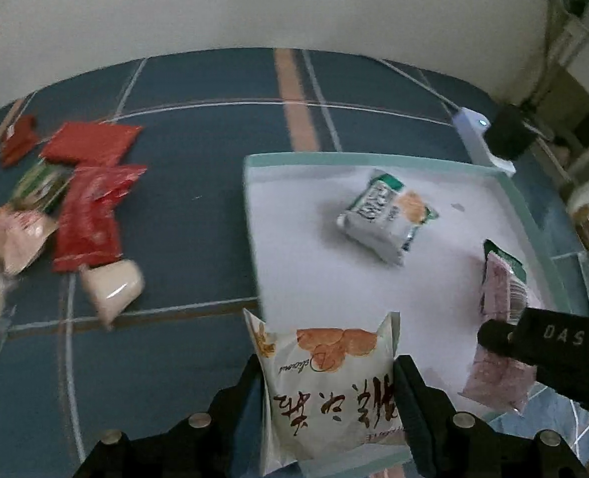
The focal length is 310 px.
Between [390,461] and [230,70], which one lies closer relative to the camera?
[390,461]

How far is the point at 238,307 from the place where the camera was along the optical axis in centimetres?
19.9

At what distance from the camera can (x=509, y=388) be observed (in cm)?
13.0

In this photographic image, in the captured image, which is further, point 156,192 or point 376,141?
point 376,141

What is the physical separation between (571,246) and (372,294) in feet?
1.136

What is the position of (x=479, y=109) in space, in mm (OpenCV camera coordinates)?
(310, -240, 429)

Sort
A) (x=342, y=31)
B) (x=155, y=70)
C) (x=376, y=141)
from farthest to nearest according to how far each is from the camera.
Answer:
(x=342, y=31) > (x=155, y=70) > (x=376, y=141)

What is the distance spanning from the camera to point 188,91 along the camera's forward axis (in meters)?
0.317

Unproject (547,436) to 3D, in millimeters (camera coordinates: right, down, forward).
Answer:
(67, 50, 47)

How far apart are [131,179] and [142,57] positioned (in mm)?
295

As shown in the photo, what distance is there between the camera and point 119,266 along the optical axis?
6.98 inches

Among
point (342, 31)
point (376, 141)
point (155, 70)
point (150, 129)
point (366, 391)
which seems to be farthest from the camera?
point (342, 31)

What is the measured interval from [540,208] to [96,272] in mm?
492

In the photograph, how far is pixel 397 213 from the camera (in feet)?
0.737

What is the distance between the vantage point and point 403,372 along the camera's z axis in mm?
92

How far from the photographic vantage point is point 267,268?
214mm

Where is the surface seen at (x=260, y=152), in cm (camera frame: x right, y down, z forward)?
(-3.2, -8.1, 27.5)

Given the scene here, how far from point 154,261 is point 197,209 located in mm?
53

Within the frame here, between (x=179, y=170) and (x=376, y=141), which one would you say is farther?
(x=376, y=141)

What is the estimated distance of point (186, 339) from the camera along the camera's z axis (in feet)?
0.599

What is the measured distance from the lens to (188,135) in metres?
0.277

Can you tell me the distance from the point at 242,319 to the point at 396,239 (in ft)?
0.402

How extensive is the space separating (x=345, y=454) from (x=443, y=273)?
16.6 cm
